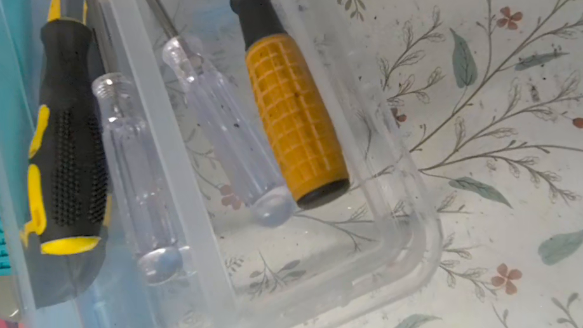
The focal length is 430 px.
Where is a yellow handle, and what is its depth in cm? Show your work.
Location: (299, 130)
Edges: (260, 39), (329, 200)
Apparent size = sqrt((329 - 260)**2 + (200 - 39)**2) = 175 px
Actual size ~ 5.5 cm
Distance from the camera = focal length * actual size / apparent size = 430 * 5.5 / 175 = 13.5 cm
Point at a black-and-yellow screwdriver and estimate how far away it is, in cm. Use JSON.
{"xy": [66, 175], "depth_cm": 14.6}
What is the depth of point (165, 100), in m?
0.163
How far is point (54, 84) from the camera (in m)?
0.158
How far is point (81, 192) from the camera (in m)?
0.146
